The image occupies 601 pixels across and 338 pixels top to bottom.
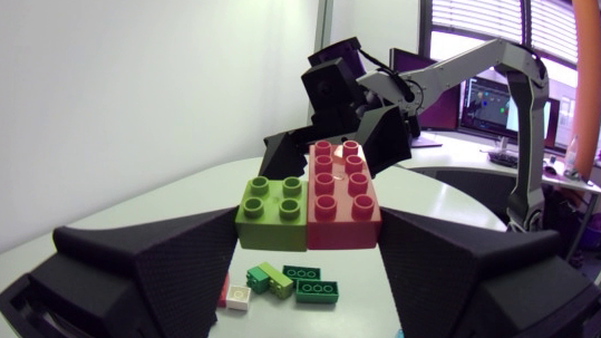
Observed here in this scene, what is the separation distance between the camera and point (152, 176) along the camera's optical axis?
2.131 ft

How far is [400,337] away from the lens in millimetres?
264

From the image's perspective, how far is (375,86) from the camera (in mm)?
313

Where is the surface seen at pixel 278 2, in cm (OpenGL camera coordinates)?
(-10.4, 73.6, -95.2)

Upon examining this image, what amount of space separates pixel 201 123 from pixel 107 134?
13.23 inches

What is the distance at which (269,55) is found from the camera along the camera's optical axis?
101.3 cm

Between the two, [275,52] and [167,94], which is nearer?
[167,94]

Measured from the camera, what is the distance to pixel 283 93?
1.181 m

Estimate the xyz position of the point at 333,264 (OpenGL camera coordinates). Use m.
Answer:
(0.060, -0.177, -0.441)

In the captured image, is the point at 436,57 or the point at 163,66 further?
the point at 436,57

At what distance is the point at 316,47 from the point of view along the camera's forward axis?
3.161ft

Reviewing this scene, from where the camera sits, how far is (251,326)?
0.984 feet

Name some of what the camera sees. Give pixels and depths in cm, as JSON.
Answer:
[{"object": "lime-green square brick", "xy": [272, 211], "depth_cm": 11.9}, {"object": "long red brick", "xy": [343, 193], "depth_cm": 12.4}]

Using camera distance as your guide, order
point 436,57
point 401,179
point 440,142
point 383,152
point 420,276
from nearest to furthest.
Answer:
point 420,276 → point 383,152 → point 401,179 → point 440,142 → point 436,57

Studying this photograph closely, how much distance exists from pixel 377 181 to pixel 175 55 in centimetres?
76.1

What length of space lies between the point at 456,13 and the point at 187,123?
235.9cm

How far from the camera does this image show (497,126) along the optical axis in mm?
1343

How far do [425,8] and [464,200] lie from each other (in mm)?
1910
